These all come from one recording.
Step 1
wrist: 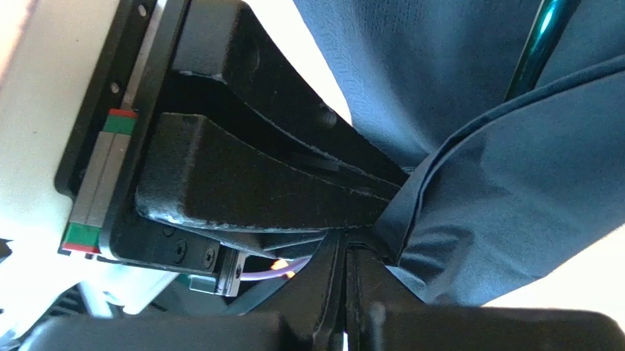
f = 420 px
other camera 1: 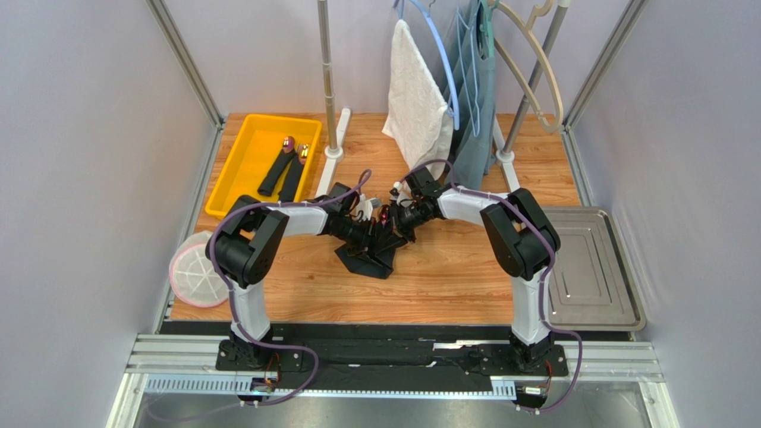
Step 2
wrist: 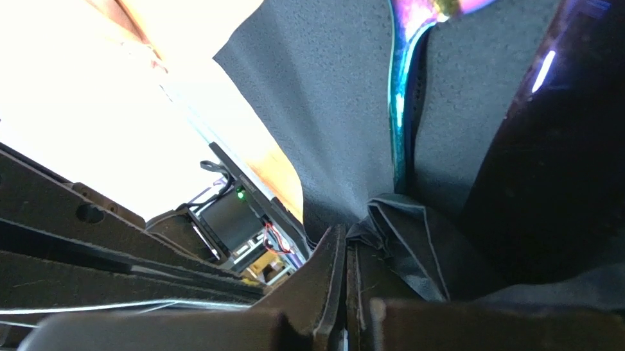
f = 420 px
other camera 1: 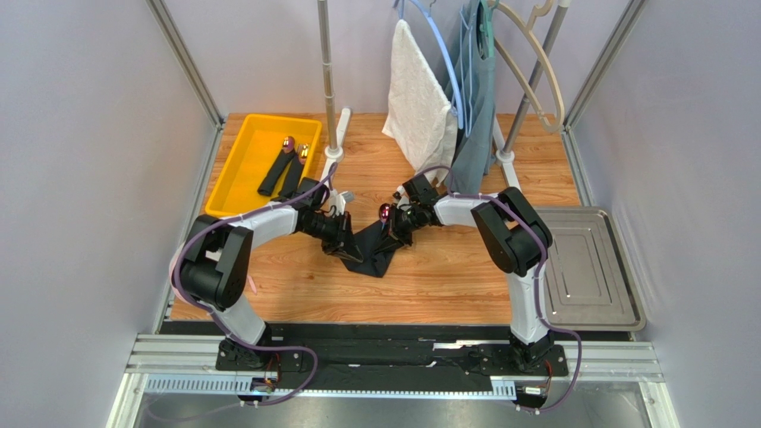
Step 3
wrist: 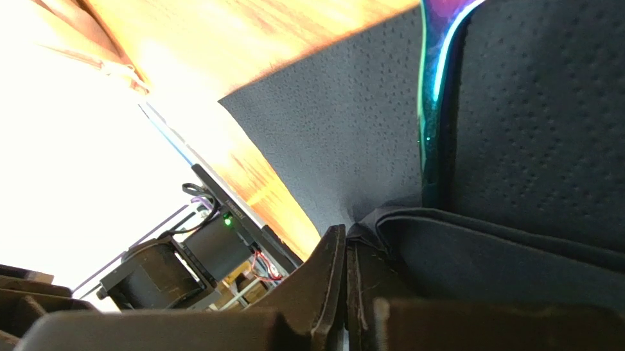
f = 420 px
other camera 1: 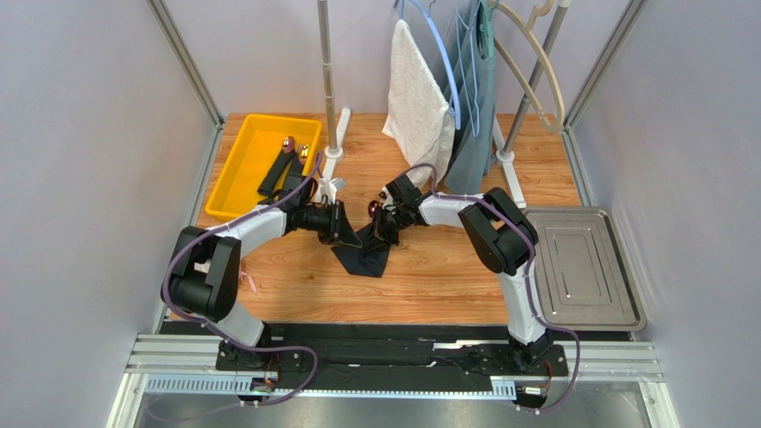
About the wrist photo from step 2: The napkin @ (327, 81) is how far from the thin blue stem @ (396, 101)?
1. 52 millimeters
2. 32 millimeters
2
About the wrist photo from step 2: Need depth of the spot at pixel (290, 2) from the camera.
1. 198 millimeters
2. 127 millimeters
2
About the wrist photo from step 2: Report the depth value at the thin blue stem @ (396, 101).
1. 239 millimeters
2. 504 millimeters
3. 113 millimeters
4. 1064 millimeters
3
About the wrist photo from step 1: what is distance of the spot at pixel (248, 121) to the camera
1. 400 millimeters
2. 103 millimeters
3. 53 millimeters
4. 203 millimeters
2
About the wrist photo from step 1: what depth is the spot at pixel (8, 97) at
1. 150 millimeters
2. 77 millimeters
2
